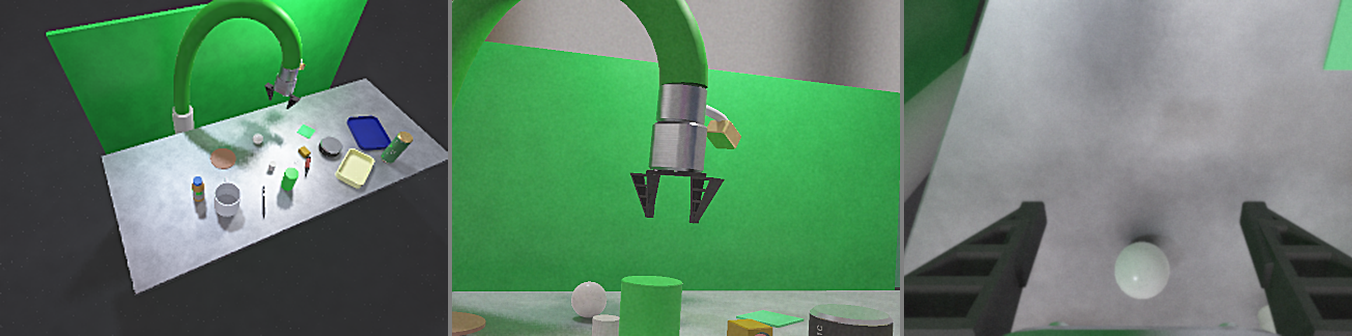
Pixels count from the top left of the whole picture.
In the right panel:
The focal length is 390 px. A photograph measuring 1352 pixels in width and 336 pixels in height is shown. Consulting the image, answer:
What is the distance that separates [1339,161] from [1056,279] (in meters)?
0.234

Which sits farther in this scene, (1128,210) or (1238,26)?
(1128,210)

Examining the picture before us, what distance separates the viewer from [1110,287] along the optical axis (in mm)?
334

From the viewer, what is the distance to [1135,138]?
25.4 cm

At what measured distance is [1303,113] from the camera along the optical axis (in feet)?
0.783

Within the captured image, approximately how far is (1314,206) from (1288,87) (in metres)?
0.096

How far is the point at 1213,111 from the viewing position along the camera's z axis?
24.1 cm

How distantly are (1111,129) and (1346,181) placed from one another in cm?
16.4

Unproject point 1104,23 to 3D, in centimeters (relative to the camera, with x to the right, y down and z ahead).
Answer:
(-1.2, -7.9, 21.5)

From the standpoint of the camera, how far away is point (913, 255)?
322 millimetres

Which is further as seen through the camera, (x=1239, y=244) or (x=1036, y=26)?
(x=1239, y=244)

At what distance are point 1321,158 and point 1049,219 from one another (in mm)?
194

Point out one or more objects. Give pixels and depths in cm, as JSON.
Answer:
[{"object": "ball", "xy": [1142, 270], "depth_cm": 27.2}]

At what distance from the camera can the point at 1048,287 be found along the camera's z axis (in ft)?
1.105

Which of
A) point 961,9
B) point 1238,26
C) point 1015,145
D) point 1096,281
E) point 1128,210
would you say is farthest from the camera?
point 961,9

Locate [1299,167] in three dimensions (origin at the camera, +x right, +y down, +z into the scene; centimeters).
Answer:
(11.5, 0.0, 26.0)

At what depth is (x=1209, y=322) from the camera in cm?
35.5

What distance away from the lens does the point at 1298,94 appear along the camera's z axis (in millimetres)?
232
